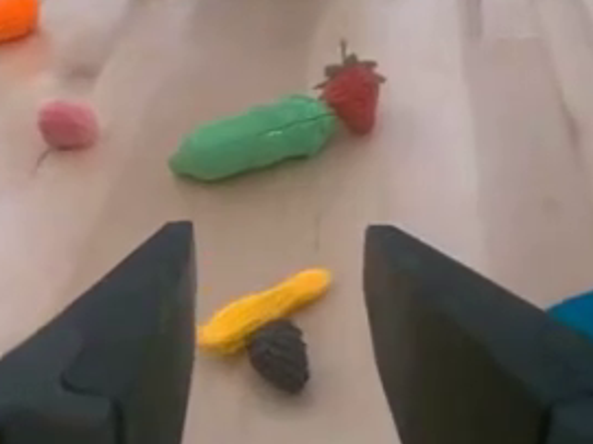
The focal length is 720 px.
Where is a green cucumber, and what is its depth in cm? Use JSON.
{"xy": [283, 130], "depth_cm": 37.4}
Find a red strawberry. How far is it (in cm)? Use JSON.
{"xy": [351, 84], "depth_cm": 39.2}
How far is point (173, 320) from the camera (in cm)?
8.6
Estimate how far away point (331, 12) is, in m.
0.520
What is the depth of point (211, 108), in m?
0.443
